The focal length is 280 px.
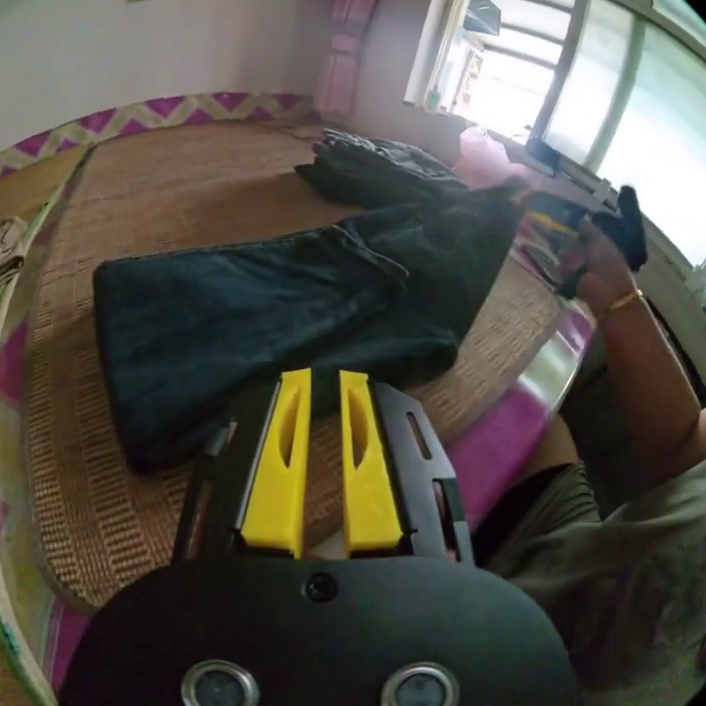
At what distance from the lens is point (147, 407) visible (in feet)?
0.746

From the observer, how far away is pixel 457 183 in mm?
718

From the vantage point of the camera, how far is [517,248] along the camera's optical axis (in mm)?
838

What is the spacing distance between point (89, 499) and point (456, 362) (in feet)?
1.579

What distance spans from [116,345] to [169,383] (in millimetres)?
87

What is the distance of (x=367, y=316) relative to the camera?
382mm

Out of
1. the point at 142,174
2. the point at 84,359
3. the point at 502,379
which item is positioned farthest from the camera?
the point at 142,174

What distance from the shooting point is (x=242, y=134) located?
1.174 m

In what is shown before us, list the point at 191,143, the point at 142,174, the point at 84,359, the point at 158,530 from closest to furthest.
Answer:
1. the point at 158,530
2. the point at 84,359
3. the point at 142,174
4. the point at 191,143

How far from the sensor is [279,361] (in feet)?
0.998

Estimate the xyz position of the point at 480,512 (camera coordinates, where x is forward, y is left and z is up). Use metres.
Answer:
(0.281, -0.151, -0.180)

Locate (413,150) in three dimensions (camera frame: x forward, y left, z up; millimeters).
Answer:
(809, -207, 668)

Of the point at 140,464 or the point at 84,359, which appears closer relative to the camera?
the point at 140,464

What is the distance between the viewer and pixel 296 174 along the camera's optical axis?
0.791m

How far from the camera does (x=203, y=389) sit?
25.6 cm

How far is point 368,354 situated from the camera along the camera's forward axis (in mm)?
332

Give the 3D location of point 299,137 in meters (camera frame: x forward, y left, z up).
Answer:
(1.264, 0.263, 1.150)

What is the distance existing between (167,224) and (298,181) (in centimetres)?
42.5

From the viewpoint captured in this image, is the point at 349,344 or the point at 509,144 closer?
the point at 349,344

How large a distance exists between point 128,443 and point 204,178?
798 millimetres

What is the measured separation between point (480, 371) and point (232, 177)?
830mm

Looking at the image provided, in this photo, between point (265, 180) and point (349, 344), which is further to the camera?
point (265, 180)

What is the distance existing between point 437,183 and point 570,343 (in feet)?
1.713
